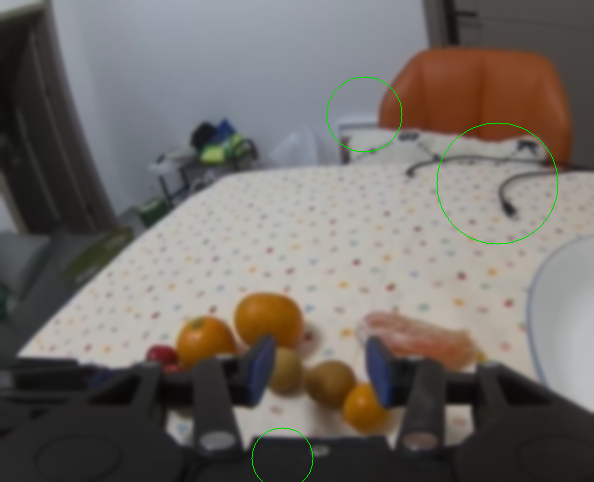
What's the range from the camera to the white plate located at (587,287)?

17.0cm.

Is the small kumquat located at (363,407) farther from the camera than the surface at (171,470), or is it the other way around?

The small kumquat located at (363,407).

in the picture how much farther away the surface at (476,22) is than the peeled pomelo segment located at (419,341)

97.4cm.

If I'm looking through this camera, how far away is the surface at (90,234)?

270.5cm.

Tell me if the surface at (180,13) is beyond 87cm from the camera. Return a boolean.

True

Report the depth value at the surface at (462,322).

20.4cm.

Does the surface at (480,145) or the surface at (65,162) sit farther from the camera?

The surface at (65,162).

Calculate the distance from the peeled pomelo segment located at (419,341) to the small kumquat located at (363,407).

4.9cm.

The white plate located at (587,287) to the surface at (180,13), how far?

220.1cm.

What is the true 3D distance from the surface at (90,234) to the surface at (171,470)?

323.7cm.

